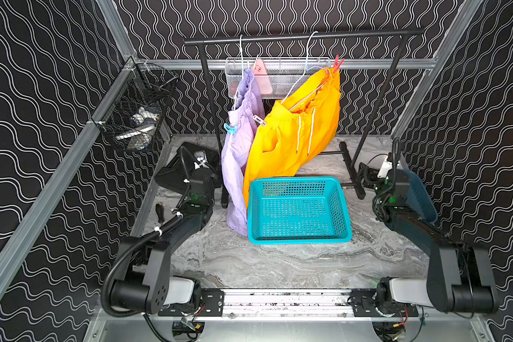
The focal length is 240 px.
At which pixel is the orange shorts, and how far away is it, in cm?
(296, 131), 80.6 cm
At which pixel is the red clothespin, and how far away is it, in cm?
(337, 65), 79.3 cm
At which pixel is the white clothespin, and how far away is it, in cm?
(256, 118), 63.4 cm
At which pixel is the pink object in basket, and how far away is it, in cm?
(262, 80), 87.9 cm
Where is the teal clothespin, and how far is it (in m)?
(230, 129), 0.576 m
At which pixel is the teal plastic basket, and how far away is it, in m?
(282, 210), 0.972 m
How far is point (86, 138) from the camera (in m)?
0.677
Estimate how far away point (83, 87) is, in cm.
70.1
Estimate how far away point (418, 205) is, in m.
0.979
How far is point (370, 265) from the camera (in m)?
0.837
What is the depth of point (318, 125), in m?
0.915
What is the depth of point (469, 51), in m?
0.813
